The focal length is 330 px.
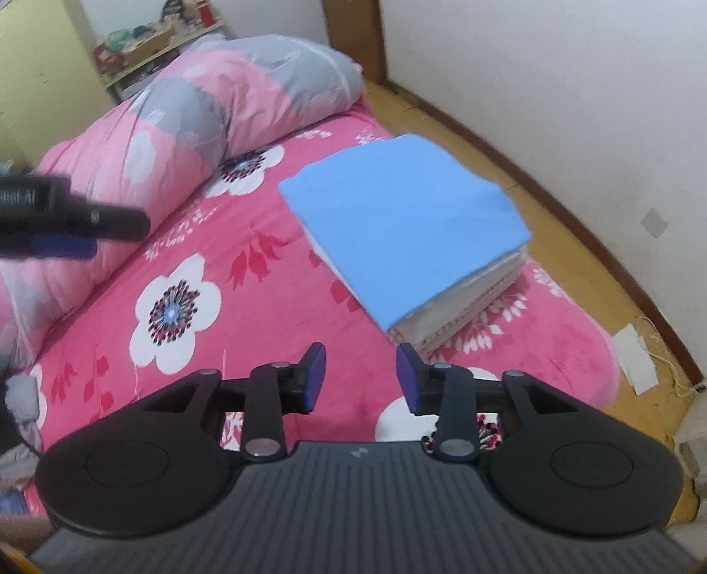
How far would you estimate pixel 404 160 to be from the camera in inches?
17.85

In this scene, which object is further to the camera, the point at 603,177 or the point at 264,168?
the point at 603,177

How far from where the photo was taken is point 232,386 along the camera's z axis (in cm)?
8.1

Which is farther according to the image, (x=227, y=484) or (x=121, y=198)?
(x=121, y=198)

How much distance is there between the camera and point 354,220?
36.6 centimetres

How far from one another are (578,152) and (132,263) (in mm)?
1372

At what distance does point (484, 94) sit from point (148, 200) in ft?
4.36

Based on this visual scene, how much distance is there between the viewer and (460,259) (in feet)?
1.17

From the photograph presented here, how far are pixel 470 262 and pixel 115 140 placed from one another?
0.82m

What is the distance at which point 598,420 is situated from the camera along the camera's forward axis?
0.06m

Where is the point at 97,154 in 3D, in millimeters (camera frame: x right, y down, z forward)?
(-647, -310, 581)

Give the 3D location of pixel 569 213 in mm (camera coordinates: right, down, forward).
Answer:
(837, -262, 1103)

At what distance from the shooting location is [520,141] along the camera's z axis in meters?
1.16

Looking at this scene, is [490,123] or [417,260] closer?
[417,260]

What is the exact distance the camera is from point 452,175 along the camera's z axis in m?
0.44

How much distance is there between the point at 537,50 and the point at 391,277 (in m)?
1.08

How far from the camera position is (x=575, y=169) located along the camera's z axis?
948 mm
